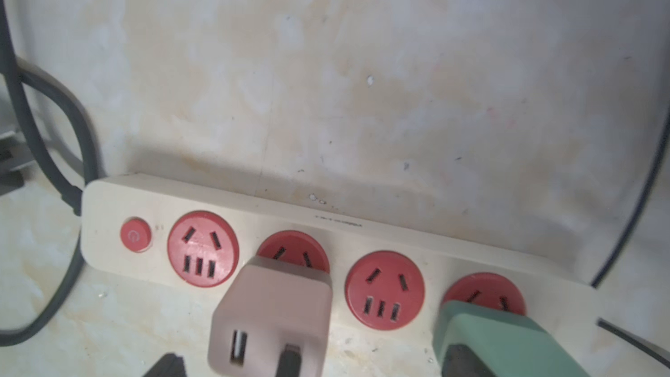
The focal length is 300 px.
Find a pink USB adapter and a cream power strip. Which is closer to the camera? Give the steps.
Pink USB adapter: pixel (271, 319), depth ≈ 10.5 cm
Cream power strip: pixel (339, 221), depth ≈ 15.2 cm
Comparison: 10.5 < 15.2
Answer: pink USB adapter
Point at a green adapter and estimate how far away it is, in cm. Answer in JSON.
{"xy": [520, 347], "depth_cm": 11.2}
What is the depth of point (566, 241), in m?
0.154
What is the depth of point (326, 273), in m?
0.139
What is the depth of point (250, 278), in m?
0.123
